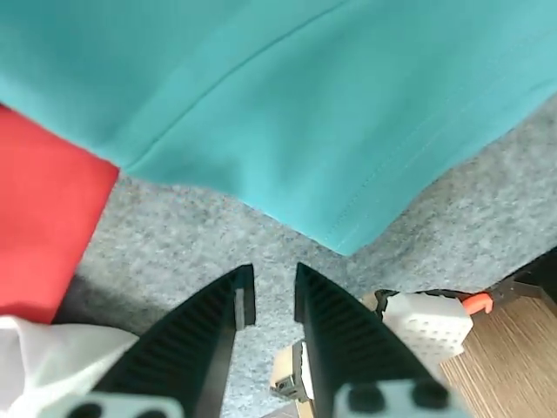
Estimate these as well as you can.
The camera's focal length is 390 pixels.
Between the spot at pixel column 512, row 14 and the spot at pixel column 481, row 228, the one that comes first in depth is the spot at pixel column 512, row 14.
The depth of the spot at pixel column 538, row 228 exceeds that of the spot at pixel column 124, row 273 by 5.0 cm.
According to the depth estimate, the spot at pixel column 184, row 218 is 14.2 cm from the camera.
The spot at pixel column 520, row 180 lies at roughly 17.5 cm from the camera.
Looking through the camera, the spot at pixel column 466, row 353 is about 37.0 cm away.
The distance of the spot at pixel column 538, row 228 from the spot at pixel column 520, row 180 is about 4.6 cm.
